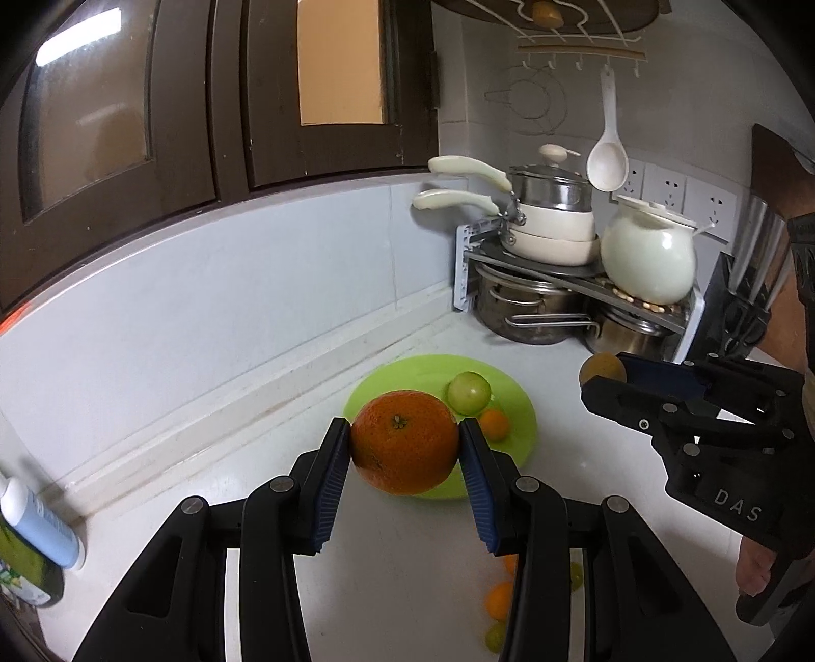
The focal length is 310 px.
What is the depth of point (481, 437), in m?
0.10
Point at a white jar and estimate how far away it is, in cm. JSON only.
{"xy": [646, 247], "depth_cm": 28.7}
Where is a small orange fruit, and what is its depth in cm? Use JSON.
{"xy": [496, 426], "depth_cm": 31.1}
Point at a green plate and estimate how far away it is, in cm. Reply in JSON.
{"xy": [428, 373], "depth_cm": 41.6}
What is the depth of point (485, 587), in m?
0.20
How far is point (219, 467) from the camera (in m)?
0.30
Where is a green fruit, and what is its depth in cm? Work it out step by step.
Location: (468, 391)
Endpoints: (453, 378), (483, 408)
Size in pixels = √((483 − 453)² + (408 − 378)²) = 42 px
Physical size ≈ 4.8 cm
Distance = focal length × physical size / size in pixels = 310 × 4.8 / 42 = 35.4 cm
